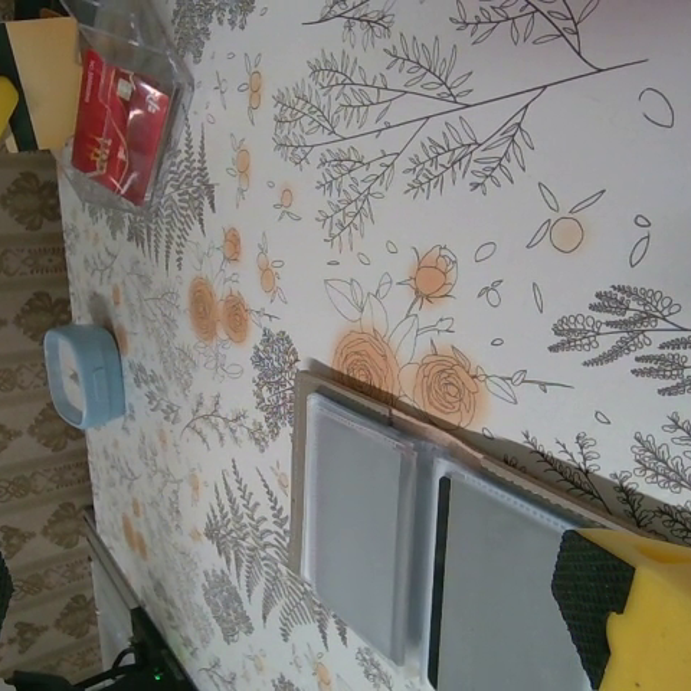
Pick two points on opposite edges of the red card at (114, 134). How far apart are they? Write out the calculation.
True size ≈ 7.2 cm
Edges: (102, 185), (129, 73)
Size in pixels = √((129 − 102)² + (185 − 73)²) = 115 px
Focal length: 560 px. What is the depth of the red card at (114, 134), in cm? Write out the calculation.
Depth = focal length × true size / size in pixels = 560 × 7.2 / 115 = 35.1 cm
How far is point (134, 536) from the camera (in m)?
0.555
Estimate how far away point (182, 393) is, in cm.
39.4
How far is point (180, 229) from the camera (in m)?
0.354
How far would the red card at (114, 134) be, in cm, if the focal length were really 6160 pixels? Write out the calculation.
Depth = focal length × true size / size in pixels = 6160 × 7.2 / 115 = 385.7 cm
